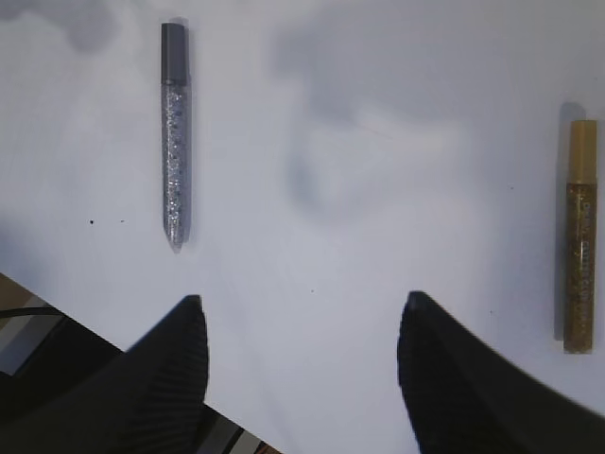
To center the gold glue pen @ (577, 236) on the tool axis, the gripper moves 14.7cm right and 4.1cm down.
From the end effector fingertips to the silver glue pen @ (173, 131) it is 17.4cm.
